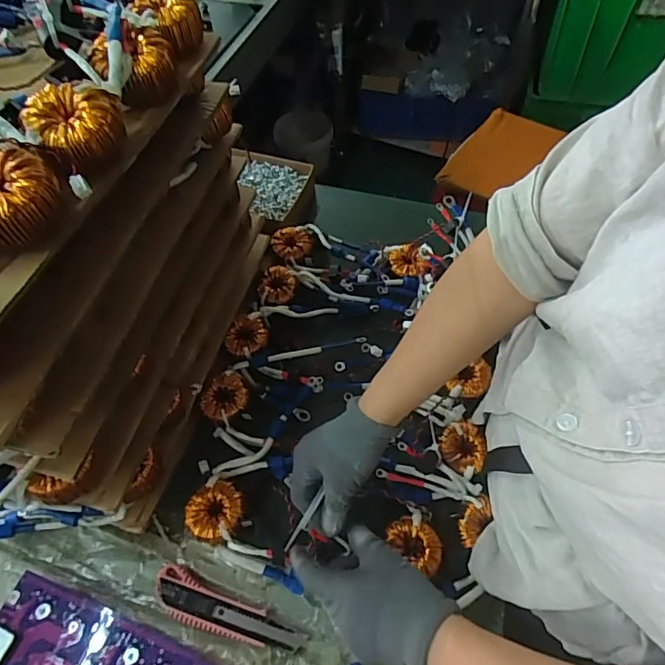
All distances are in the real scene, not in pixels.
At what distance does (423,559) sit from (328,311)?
1.040 ft

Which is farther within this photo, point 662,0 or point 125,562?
point 662,0

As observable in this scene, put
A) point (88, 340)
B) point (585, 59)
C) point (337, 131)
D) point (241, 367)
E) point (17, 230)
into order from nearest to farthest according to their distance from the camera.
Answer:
point (17, 230) < point (88, 340) < point (241, 367) < point (585, 59) < point (337, 131)

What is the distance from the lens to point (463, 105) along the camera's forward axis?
5.755ft

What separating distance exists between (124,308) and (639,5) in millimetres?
1623

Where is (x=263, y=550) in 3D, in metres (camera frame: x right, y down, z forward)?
(-0.071, 0.221, 0.498)

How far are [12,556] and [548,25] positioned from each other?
1.906m

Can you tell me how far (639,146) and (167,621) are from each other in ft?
1.808

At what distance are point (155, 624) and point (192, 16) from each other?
0.563m

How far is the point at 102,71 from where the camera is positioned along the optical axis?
0.351m

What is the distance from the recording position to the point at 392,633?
0.392m

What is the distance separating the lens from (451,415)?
56.3 cm

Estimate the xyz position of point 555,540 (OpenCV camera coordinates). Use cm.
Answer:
(17.4, 16.2, 38.9)

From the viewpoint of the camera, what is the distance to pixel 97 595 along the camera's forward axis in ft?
1.604

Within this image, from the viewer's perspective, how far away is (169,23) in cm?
38.4

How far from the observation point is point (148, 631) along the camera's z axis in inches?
17.98

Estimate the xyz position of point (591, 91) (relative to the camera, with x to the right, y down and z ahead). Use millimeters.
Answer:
(815, -761, 1488)

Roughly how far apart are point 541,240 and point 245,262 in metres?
0.391

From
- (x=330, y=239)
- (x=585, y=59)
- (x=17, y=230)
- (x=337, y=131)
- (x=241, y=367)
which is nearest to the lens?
(x=17, y=230)

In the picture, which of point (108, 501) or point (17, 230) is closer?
point (17, 230)

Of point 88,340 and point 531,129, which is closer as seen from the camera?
point 88,340

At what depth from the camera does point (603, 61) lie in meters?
1.423

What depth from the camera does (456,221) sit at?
26.81 inches
